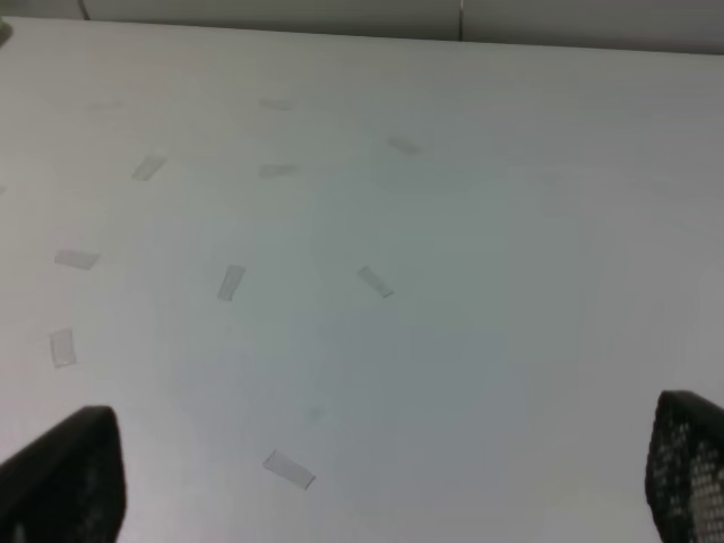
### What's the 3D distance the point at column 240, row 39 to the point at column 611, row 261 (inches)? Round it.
Approximately 16 inches.

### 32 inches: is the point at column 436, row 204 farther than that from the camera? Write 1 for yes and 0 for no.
0

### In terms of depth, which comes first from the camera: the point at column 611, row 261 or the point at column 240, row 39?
Should be the point at column 611, row 261.

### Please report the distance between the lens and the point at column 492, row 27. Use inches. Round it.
I'd estimate 26 inches.

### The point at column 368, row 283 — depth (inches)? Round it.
Its depth is about 16 inches.

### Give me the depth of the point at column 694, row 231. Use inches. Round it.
17 inches.

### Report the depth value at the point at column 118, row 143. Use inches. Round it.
It's about 21 inches away.

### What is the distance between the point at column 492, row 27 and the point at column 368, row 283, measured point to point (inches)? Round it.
The distance is about 15 inches.

